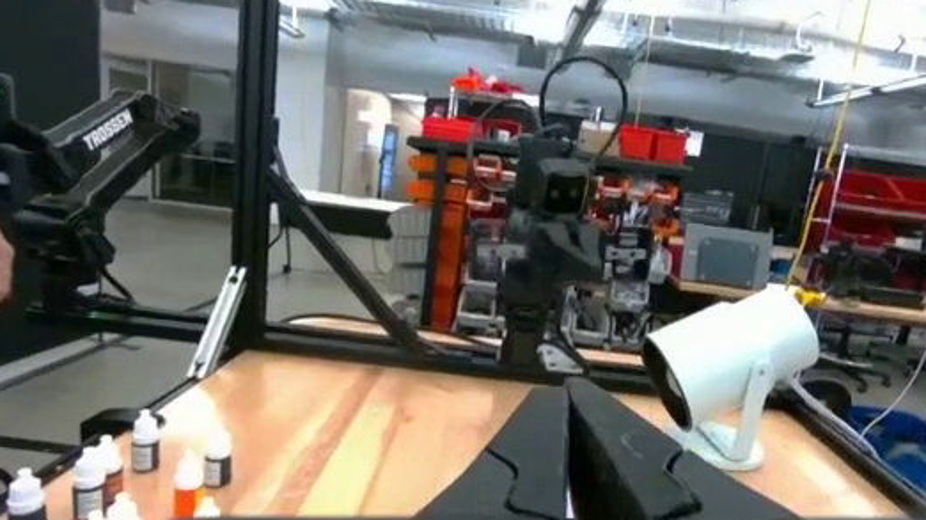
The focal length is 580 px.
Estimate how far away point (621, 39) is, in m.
4.384
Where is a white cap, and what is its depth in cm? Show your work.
Pixel: (27, 494)
Opposite edges: (25, 469), (25, 513)
Size in pixels = 513 − 469 = 44 px
Physical size ≈ 2.7 cm
Distance from the camera = focal length × physical size / size in pixels = 580 × 2.7 / 44 = 35.6 cm
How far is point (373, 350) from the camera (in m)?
0.751
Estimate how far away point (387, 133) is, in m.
4.613
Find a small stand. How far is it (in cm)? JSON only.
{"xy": [728, 446], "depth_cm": 59.0}
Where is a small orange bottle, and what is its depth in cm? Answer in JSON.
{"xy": [188, 472], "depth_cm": 39.8}
